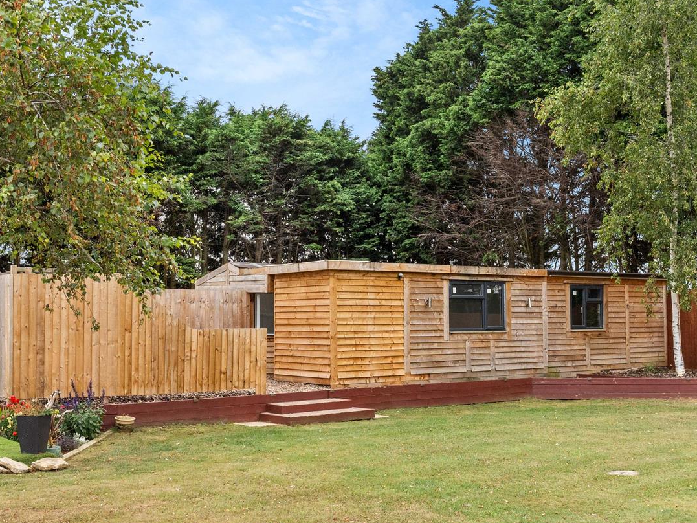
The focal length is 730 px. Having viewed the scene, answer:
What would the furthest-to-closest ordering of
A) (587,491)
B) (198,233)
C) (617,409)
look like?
1. (198,233)
2. (617,409)
3. (587,491)

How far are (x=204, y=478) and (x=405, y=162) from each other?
20.1 meters

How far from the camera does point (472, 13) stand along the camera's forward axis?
26933 mm

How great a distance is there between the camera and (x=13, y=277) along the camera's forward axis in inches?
361

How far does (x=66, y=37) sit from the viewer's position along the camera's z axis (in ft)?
15.0

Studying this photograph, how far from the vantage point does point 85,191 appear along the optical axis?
464cm

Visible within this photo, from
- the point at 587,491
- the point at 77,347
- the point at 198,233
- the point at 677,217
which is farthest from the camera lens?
the point at 198,233

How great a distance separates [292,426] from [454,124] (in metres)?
15.4

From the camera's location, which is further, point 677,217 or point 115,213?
point 677,217

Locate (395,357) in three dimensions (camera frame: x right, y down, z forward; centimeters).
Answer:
(81, 168, 1276)

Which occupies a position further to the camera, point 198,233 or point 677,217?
point 198,233

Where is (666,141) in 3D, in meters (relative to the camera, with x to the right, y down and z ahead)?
(6.06, -2.28, 14.28)

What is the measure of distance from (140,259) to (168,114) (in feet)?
3.49

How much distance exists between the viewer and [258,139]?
84.3 ft

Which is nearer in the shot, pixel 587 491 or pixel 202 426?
pixel 587 491

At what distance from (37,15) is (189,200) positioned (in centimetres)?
1927

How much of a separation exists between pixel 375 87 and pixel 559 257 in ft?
36.0

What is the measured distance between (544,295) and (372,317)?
4160mm

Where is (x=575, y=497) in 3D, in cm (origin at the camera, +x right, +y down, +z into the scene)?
(174, 181, 563)

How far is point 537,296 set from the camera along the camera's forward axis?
48.1 feet

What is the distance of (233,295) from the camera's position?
13.5m

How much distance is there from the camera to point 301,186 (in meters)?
25.9

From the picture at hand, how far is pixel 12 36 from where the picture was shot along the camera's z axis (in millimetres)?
4217
